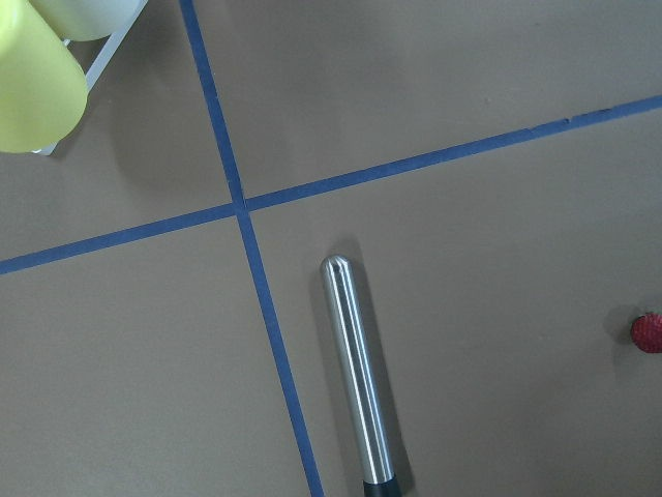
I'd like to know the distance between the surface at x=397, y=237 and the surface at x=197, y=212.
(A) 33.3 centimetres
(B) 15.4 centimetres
B

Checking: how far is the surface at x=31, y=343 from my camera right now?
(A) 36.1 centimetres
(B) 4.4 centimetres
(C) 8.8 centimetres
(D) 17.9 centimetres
A

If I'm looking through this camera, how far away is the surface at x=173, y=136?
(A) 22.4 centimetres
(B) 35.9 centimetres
B

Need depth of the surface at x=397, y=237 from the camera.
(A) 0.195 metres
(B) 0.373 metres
B

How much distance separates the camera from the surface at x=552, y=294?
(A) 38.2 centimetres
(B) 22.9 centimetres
A

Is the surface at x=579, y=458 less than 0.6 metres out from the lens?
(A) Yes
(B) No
A

